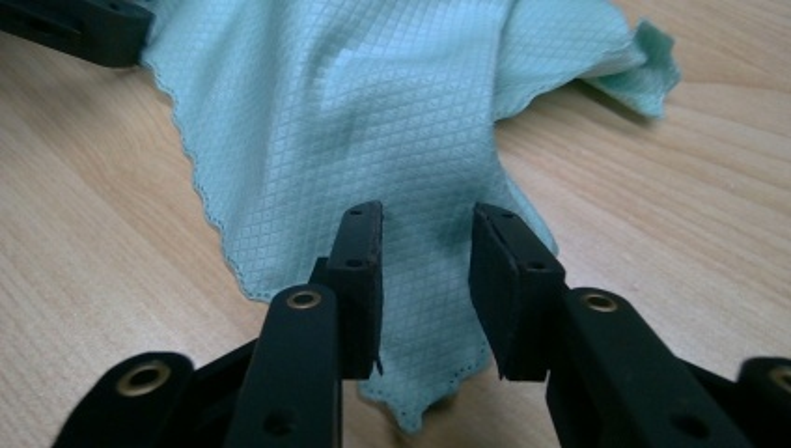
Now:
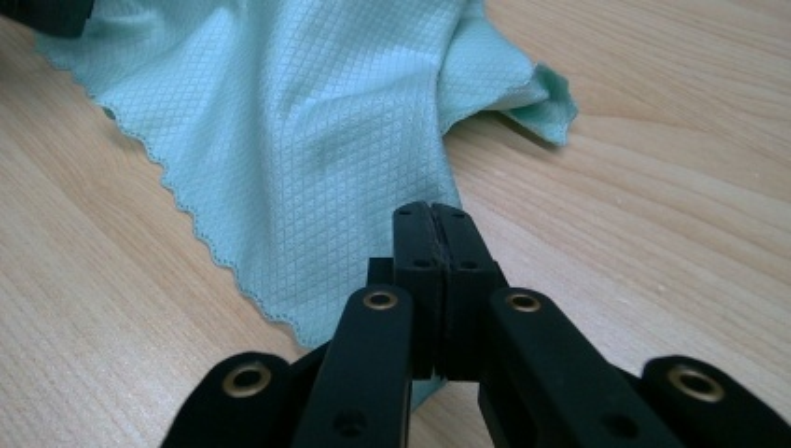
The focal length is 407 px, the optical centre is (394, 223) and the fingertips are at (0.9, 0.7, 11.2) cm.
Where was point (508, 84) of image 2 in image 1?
[604, 47]
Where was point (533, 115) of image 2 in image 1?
[619, 84]
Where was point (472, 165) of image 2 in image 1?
[554, 143]
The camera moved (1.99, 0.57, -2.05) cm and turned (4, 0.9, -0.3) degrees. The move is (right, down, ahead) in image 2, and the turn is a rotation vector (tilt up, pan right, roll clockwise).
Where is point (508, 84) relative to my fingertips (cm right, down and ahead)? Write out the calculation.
Same point in image 1: (604, 47)
Lens distortion: small
Without the rotation = (604, 47) rotated by (-4, -0.9, 0.3) degrees = (591, 82)
Parallax in x = 591 − 508 = 83 px
Pixels from centre = 591 − 394 = 197 px
Depth = (focal length × move right − pixels from centre × move ahead) ÷ parallax = (407 × 1.99 − 197 × (-2.05)) ÷ 83 = (809.93 − (-403.85)) ÷ 83 = 1213.78 ÷ 83 = 14.6 cm
Right of the camera = (x − centre x) × depth ÷ focal length = (508 − 394) × 14.6 ÷ 407 = 4.1 cm
Down from the camera = (y − centre y) × depth ÷ focal length = (84 − 223) × 14.6 ÷ 407 = -5.0 cm
Offset = (right, down, depth) − fingertips = (4.1, -5.0, 14.6) − (0.9, 0.7, 11.2) = (3.2, -5.7, 3.4) cm
Between the fingers? no
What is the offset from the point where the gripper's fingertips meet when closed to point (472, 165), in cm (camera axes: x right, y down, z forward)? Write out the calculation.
Same point in image 1: (554, 143)
Lens distortion: small
Without the rotation = (554, 143) rotated by (-4, -0.9, 0.3) degrees = (545, 173)
Parallax in x = 545 − 472 = 73 px
Pixels from centre = 545 − 394 = 151 px
Depth = (focal length × move right − pixels from centre × move ahead) ÷ parallax = (407 × 1.99 − 151 × (-2.05)) ÷ 73 = (809.93 − (-309.55)) ÷ 73 = 1119.48 ÷ 73 = 15.3 cm
Right of the camera = (x − centre x) × depth ÷ focal length = (472 − 394) × 15.3 ÷ 407 = 2.9 cm
Down from the camera = (y − centre y) × depth ÷ focal length = (165 − 223) × 15.3 ÷ 407 = -2.2 cm
Offset = (right, down, depth) − fingertips = (2.9, -2.2, 15.3) − (0.9, 0.7, 11.2) = (2.0, -2.9, 4.1) cm
Between the fingers? no
